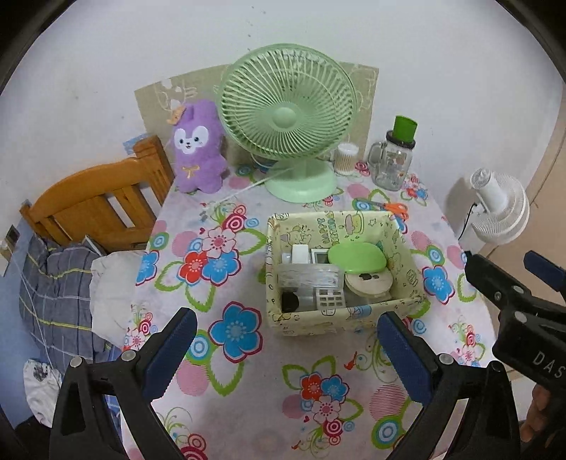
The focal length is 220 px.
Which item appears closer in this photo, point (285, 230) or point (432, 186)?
point (285, 230)

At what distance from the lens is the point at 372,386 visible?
24.7 cm

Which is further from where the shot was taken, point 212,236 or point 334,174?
point 334,174

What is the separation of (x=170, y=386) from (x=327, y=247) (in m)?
0.345

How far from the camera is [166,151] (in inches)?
19.28

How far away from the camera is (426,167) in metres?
0.591

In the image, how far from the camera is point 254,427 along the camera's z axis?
220 mm

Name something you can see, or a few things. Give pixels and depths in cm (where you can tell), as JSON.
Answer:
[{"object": "white remote", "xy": [330, 299], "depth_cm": 30.5}, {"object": "fabric box", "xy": [340, 318], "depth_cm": 22.4}, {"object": "green oval case", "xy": [356, 257], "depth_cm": 32.0}, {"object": "round cream tin", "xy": [369, 284], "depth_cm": 28.8}, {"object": "clear plastic box", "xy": [307, 277]}]

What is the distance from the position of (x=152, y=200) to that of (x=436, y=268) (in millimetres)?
803

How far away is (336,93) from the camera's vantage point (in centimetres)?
24.2

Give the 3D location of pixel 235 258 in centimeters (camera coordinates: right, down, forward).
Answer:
(-9.0, 2.0, 38.4)

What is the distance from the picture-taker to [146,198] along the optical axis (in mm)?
600

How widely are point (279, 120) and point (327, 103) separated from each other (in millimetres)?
74

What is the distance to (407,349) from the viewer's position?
0.075 meters

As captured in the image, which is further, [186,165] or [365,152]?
[365,152]

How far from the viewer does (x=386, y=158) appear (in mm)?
430

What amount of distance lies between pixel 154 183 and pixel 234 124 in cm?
36.6

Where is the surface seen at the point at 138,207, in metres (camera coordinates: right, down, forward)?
(-0.487, -0.133, 0.592)
